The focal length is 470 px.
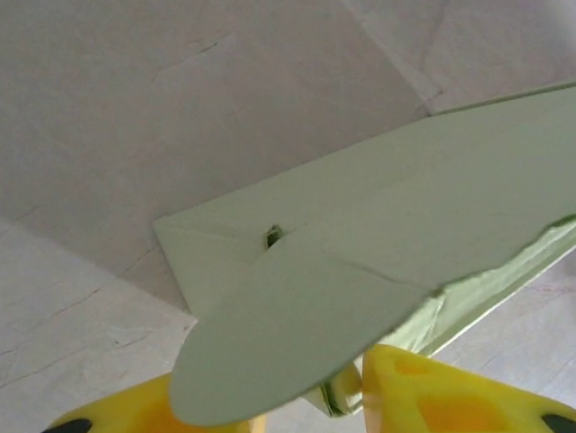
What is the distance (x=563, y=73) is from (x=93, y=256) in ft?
0.98

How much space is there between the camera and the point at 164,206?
178 millimetres

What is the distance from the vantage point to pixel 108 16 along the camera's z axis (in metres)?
0.17

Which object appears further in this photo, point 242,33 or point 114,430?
point 242,33

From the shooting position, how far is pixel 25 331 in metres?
0.16

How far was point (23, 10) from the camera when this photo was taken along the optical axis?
6.20 inches

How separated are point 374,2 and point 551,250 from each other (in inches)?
6.13

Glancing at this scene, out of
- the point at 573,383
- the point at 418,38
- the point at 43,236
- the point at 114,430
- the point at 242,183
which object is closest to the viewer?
the point at 114,430

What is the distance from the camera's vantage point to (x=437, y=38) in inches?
9.51

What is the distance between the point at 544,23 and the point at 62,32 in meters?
0.28

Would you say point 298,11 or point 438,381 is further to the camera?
point 298,11

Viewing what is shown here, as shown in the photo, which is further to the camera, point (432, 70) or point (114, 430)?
point (432, 70)

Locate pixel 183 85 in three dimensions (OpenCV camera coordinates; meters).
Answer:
(-0.041, -0.051, 0.182)

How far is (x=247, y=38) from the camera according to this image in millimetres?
194

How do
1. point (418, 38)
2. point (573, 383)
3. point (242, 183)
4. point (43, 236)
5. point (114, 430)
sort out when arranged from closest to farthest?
1. point (114, 430)
2. point (43, 236)
3. point (242, 183)
4. point (418, 38)
5. point (573, 383)

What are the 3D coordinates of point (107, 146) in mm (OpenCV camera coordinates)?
(-65, -25, 170)

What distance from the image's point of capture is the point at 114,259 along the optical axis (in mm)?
171

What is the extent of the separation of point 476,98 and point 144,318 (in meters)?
0.21

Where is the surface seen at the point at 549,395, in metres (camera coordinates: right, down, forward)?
(0.159, 0.108, 0.279)

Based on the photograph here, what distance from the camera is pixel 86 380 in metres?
0.17

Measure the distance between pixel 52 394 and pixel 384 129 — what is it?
0.17m

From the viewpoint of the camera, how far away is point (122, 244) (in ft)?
0.56
